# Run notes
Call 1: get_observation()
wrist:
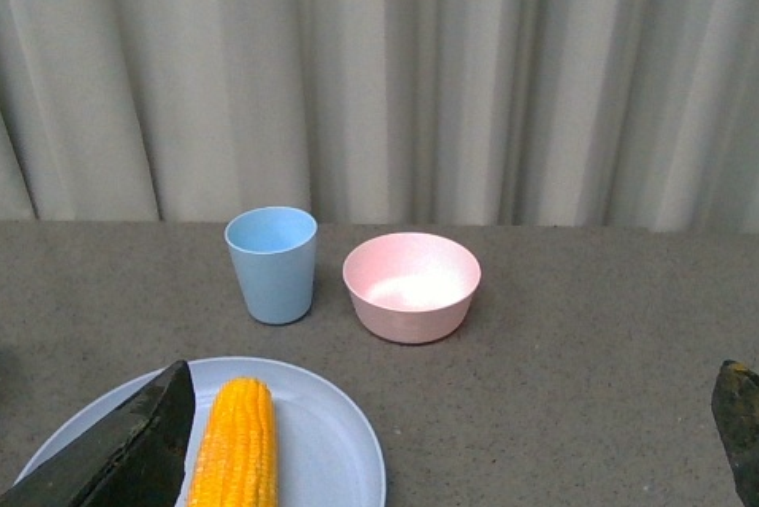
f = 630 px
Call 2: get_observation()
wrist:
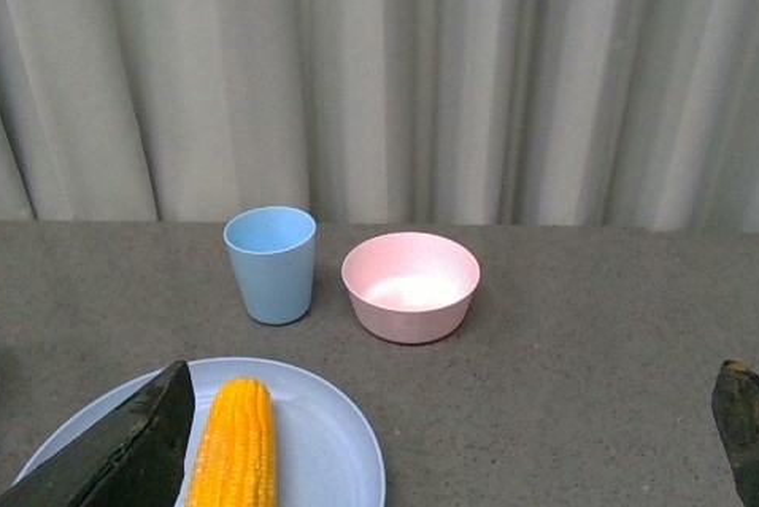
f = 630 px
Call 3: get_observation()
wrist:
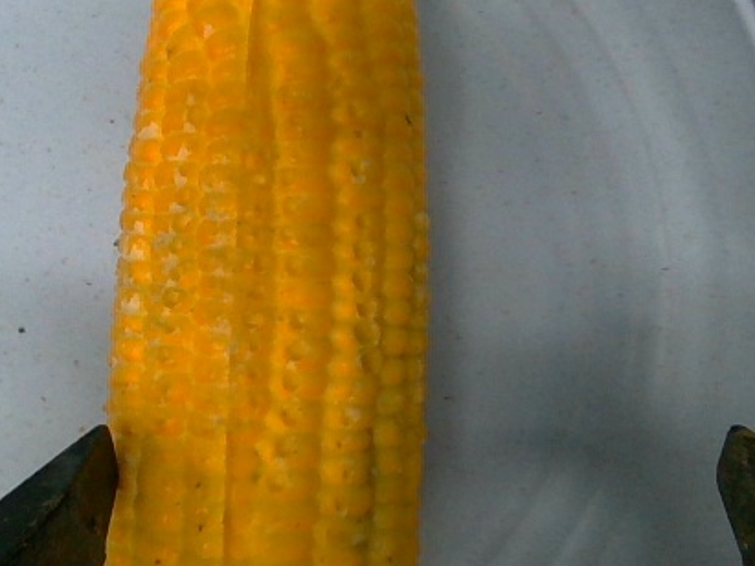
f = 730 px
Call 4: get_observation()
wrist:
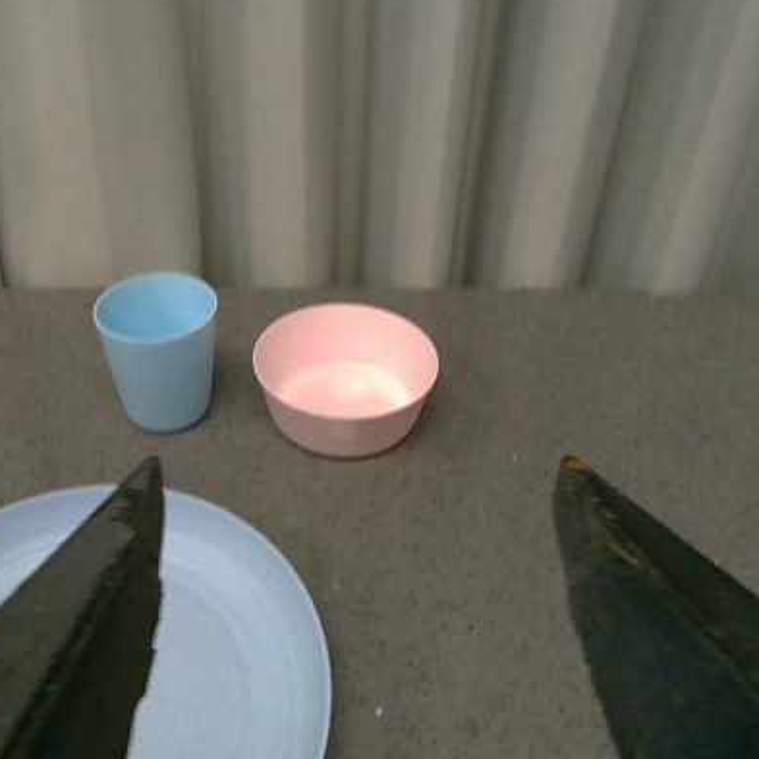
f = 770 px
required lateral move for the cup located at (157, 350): left
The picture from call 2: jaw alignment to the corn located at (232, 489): left by 95 millimetres, down by 230 millimetres
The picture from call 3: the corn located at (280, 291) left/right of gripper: left
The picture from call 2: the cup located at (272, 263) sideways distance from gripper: left by 103 millimetres
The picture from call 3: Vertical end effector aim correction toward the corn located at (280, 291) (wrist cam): up
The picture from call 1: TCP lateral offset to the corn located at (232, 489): left by 96 millimetres
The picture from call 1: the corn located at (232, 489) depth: 353 millimetres
